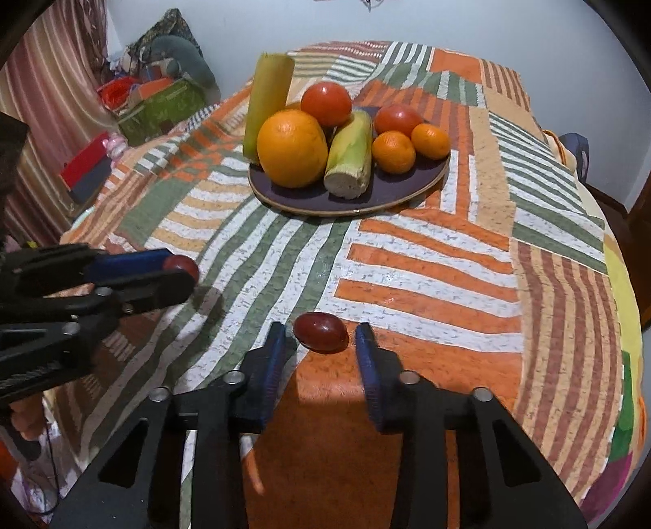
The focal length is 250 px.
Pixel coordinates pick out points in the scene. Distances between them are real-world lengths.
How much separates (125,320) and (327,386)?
0.518ft

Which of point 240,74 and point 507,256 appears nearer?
point 507,256

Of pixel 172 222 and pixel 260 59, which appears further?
pixel 172 222

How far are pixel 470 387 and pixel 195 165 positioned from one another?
0.359 metres

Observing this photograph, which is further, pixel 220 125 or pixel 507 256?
pixel 220 125

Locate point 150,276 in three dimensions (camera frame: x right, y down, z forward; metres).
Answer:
(-0.078, 0.003, 0.099)

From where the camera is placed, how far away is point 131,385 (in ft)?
0.367

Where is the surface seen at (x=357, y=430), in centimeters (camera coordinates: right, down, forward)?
(1.8, 7.2, 9.5)

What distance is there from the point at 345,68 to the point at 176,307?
0.483 meters

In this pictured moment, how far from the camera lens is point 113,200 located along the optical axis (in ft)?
0.905

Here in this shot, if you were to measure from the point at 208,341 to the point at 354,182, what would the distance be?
5.56 inches

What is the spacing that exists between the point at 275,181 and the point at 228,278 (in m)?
0.088

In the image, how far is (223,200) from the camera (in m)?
0.222

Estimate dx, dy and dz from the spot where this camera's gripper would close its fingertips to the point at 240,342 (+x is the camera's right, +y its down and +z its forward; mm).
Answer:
(-45, 5, 5)

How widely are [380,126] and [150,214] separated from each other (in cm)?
25.7

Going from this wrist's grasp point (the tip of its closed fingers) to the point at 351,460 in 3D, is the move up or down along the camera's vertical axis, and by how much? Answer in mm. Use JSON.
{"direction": "down", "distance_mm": 46}

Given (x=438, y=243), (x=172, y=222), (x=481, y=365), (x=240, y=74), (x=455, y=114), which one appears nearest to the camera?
(x=481, y=365)

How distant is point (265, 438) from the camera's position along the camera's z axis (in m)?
0.095

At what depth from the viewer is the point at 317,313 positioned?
0.413ft

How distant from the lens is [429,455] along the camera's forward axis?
4.5 cm

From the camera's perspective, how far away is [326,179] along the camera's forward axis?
176 mm

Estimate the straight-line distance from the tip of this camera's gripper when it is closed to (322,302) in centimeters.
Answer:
2.3

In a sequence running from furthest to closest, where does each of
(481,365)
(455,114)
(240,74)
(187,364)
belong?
1. (240,74)
2. (455,114)
3. (187,364)
4. (481,365)

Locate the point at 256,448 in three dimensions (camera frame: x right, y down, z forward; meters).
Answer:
(-0.028, 0.082, 0.092)

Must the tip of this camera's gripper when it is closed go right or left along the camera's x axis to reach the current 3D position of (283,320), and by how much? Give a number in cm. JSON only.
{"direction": "left", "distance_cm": 2.0}

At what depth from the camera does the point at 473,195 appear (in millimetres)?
164

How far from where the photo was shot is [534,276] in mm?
127
